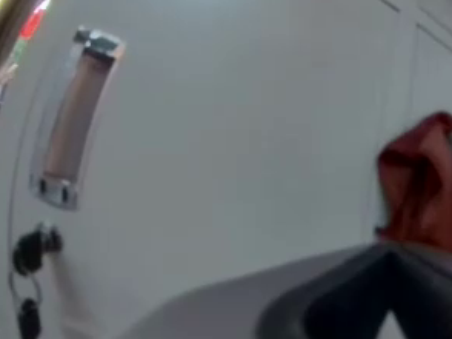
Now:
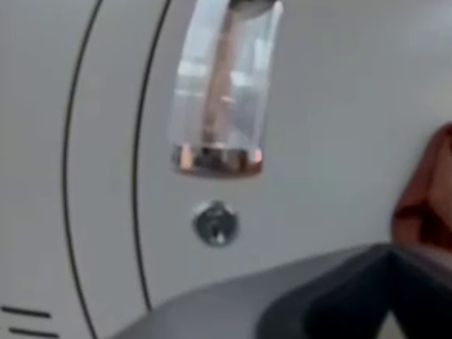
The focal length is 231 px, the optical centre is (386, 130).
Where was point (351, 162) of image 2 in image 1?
out of view
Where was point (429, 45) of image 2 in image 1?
out of view
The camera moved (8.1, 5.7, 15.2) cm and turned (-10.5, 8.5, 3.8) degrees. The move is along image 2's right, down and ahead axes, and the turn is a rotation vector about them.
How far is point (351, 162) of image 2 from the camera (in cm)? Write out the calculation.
In image 1: out of view, so can't triangulate
Depth ≈ 14.9 cm
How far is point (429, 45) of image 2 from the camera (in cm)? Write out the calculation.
In image 1: out of view, so can't triangulate
Depth ≈ 22.4 cm
